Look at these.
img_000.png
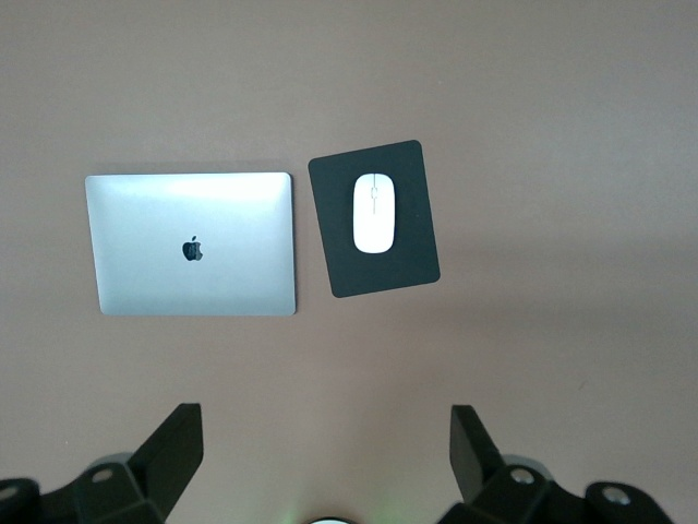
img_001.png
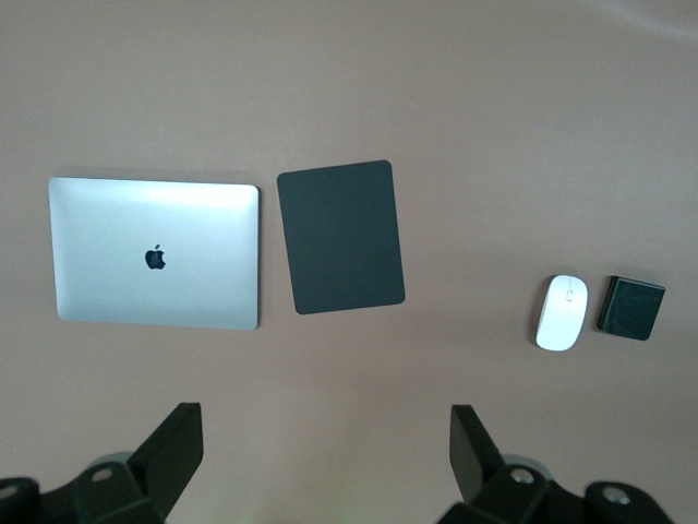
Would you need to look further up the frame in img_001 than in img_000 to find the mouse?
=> no
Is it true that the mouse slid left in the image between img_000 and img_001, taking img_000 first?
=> no
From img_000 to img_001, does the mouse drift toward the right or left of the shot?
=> right
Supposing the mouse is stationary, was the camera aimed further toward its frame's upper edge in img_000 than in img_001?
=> no
